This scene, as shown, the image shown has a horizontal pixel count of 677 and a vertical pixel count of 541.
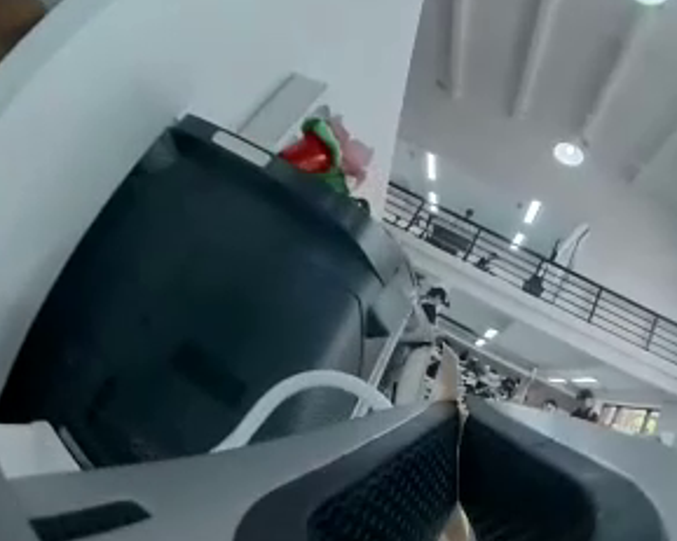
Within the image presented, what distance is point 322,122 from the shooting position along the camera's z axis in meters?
0.552

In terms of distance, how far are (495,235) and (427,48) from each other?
3963 mm

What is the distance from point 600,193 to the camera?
5307 millimetres

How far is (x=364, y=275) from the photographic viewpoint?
1.835ft

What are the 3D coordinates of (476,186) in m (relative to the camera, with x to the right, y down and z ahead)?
(2.717, -1.695, 6.581)

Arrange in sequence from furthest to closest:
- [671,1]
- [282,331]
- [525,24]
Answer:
[525,24], [671,1], [282,331]

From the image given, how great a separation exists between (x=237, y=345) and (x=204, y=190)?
260mm

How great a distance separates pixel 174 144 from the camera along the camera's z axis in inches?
25.34

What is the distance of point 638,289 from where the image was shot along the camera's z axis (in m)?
4.801

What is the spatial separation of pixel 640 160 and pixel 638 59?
2.005 metres

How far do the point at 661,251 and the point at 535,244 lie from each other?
2510 mm

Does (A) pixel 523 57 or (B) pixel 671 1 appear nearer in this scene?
(B) pixel 671 1

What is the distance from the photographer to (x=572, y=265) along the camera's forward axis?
17.627 feet

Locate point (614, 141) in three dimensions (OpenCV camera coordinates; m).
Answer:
(4.674, -2.223, 4.578)

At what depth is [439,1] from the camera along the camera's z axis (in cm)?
482.8

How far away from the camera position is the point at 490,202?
21.209ft

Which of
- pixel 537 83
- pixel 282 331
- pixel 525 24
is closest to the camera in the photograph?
pixel 282 331

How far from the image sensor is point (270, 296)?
54.8 cm

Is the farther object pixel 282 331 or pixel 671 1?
pixel 671 1

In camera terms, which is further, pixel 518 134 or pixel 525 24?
pixel 518 134

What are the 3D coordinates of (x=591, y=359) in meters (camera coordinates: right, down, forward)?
(4.215, 1.702, 5.018)

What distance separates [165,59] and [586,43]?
5.801 m

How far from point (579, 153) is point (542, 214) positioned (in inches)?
76.36
